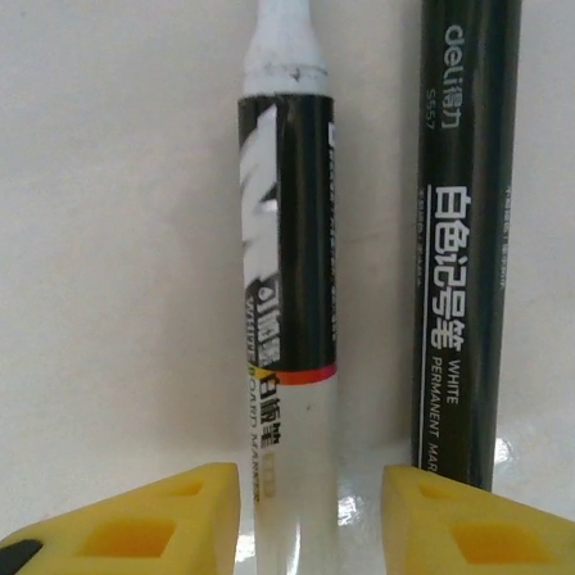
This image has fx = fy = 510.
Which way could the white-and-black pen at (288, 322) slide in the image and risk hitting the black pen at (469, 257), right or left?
Right.

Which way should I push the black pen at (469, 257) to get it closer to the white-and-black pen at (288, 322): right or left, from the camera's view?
Left.

